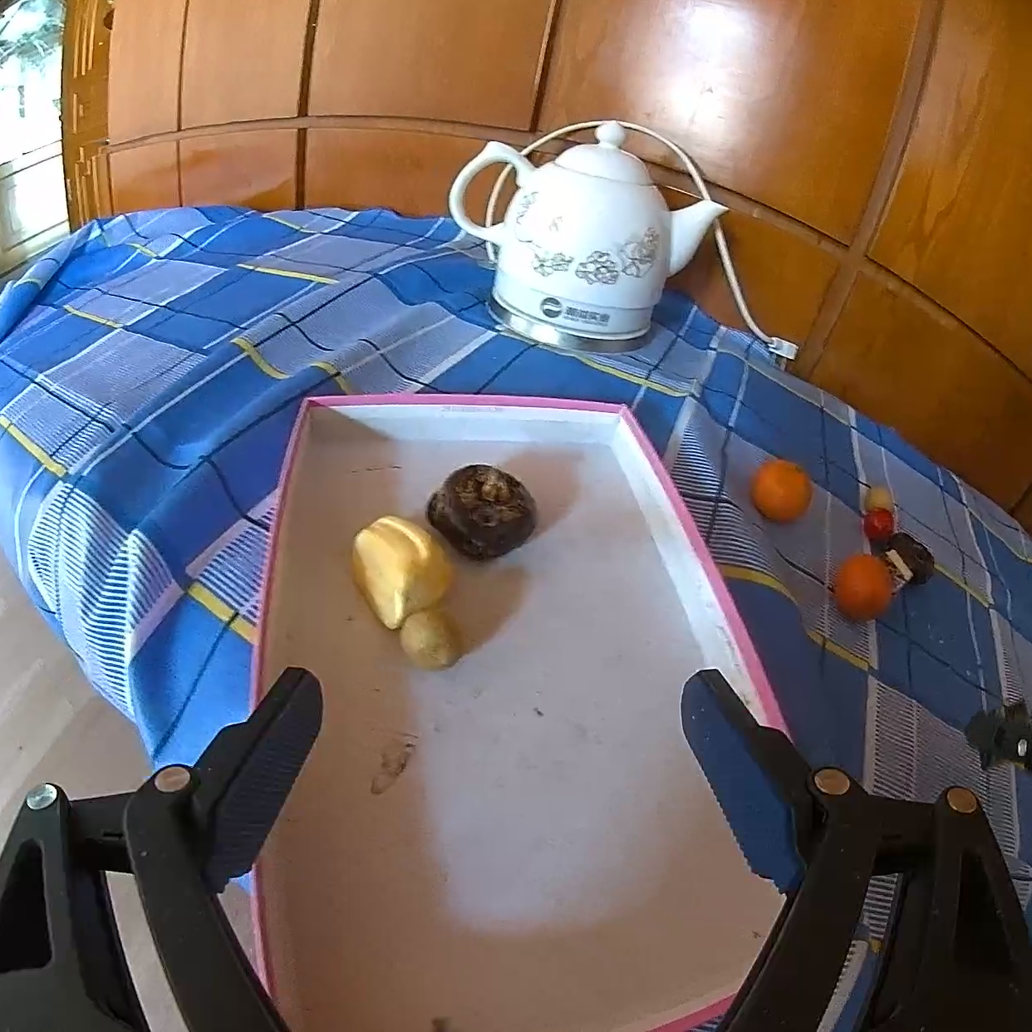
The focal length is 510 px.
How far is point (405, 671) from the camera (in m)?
0.189
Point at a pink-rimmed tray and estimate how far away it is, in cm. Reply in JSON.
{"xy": [502, 842], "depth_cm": 15.0}
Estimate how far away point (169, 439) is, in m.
0.253
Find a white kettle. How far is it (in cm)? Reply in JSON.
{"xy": [589, 242], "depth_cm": 33.3}
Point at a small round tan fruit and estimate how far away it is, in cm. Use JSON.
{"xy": [428, 636], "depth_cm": 17.9}
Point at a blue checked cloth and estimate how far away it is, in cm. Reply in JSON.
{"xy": [128, 392], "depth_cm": 28.6}
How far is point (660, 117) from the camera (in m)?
0.382
